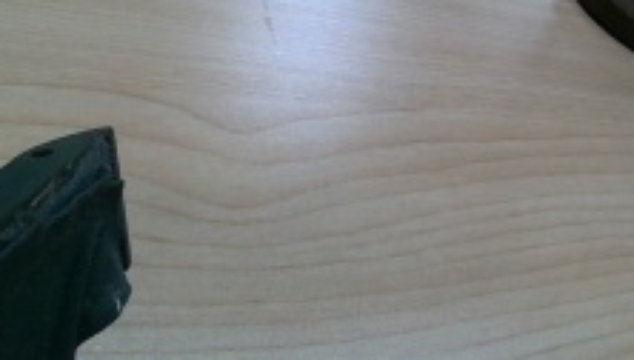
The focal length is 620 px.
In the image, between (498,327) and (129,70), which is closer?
(498,327)

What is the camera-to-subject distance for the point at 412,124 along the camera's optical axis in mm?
186

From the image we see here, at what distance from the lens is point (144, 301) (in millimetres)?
129

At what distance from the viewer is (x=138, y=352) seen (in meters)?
0.12

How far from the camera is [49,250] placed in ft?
0.24

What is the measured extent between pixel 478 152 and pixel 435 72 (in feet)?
0.12

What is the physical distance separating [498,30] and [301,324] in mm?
158

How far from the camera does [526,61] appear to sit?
0.748 ft

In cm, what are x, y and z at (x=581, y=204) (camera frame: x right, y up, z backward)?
(7.9, -0.7, -18.1)

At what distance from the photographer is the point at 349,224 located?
0.508ft

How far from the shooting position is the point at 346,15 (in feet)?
0.71

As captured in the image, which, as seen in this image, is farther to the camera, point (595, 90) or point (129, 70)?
point (595, 90)

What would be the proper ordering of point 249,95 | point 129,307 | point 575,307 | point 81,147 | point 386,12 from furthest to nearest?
point 386,12 > point 249,95 > point 575,307 > point 129,307 > point 81,147

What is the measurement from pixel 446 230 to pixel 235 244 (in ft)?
0.18

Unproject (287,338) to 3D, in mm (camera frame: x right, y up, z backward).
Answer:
(-6, -33, -131)

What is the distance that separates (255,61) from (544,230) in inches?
3.84

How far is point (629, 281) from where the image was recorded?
0.17 m

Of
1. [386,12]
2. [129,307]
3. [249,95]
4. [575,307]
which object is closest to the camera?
[129,307]

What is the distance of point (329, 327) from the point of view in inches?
5.31

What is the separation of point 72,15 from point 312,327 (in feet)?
0.38

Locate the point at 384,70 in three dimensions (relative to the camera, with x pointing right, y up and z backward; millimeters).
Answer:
(22, 36, -201)

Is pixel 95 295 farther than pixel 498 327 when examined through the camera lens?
No

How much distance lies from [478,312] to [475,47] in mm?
116
